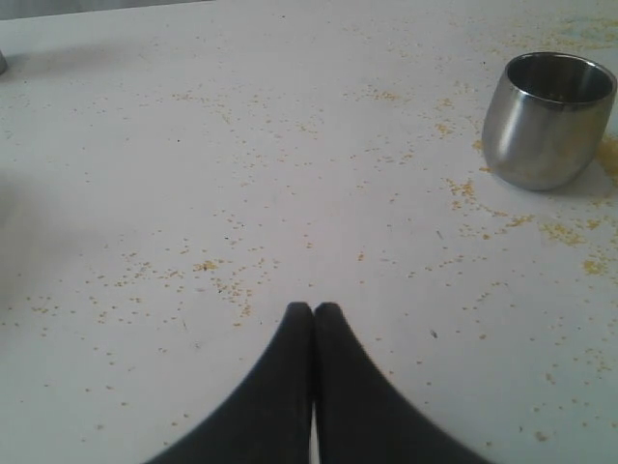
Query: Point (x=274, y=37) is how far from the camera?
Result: The camera is 55.8 cm from point (x=274, y=37).
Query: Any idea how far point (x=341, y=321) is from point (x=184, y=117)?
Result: They're about 37.7 cm apart.
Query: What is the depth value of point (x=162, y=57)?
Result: 53.8 cm, roughly.
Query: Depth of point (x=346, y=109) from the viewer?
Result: The camera is 43.6 cm from point (x=346, y=109).
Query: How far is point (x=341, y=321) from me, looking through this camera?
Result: I'd estimate 10.4 cm.
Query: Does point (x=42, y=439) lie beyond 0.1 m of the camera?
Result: yes
